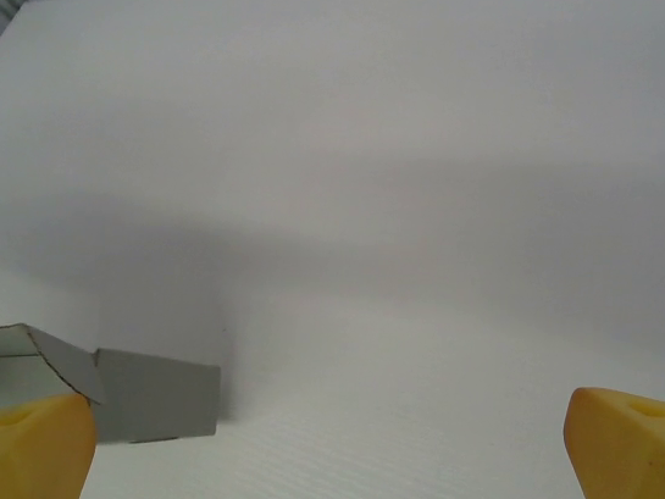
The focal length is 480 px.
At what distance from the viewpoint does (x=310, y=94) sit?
407 mm

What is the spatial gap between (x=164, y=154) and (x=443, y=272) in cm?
28.3

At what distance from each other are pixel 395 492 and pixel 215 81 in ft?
1.27

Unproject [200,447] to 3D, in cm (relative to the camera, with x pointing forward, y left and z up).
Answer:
(30.4, 8.4, -12.6)

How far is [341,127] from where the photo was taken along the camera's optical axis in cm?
38.0

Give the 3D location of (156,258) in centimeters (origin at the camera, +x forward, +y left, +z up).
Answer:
(38.6, 14.4, -0.7)

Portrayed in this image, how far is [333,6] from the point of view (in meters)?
0.45

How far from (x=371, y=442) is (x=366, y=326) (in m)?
0.07

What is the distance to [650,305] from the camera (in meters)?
0.26

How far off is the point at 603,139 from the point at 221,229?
277mm

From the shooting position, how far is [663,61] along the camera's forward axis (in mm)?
313

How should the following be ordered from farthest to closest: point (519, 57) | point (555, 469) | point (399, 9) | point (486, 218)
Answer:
point (399, 9)
point (519, 57)
point (486, 218)
point (555, 469)

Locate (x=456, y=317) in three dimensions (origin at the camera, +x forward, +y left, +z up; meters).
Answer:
(0.287, -0.074, -0.041)

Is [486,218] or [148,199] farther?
[148,199]

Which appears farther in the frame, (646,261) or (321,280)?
(321,280)

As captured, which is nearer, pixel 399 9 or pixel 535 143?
pixel 535 143

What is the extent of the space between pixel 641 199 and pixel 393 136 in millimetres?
166

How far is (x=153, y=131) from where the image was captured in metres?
0.46

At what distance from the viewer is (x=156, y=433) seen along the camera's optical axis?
0.25 m

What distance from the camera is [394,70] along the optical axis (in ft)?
1.27

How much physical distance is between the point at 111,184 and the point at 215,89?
0.441ft

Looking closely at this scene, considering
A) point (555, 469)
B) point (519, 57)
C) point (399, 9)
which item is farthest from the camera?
point (399, 9)

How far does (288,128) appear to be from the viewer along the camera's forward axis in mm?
399
